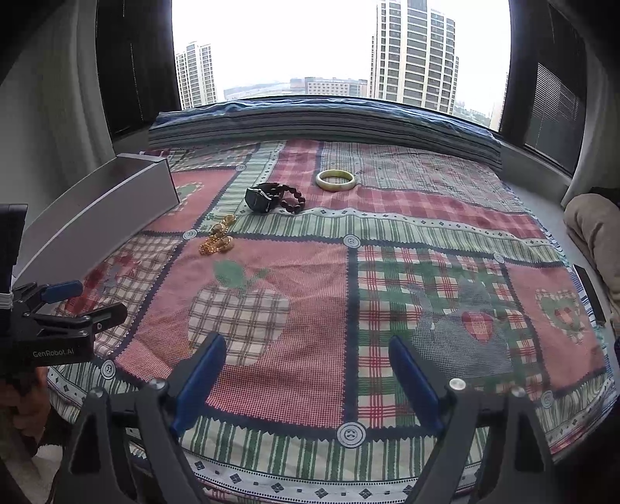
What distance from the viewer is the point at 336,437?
155 millimetres

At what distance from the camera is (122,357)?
7.43 inches

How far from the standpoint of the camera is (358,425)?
0.162 metres

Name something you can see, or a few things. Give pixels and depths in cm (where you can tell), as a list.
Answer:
- watch (260, 199): 35.9 cm
- bangle (335, 180)

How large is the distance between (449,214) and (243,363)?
39.9 cm

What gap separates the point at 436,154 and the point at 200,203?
619mm

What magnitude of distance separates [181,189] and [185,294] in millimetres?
312

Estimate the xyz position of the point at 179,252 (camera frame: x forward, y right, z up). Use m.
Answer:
(0.312, -0.185, 0.022)

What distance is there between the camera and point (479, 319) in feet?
0.730

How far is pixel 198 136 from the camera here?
0.631 meters

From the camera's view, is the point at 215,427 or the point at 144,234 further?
the point at 144,234

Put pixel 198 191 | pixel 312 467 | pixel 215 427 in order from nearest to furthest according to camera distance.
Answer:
pixel 312 467
pixel 215 427
pixel 198 191

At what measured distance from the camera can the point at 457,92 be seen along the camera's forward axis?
0.540 metres

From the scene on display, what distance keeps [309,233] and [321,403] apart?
224 millimetres

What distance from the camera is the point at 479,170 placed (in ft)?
1.704

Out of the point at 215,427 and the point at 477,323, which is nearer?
the point at 215,427

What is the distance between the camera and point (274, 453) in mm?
146

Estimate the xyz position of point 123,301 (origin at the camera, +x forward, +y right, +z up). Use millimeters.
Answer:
(250, -247, -45)
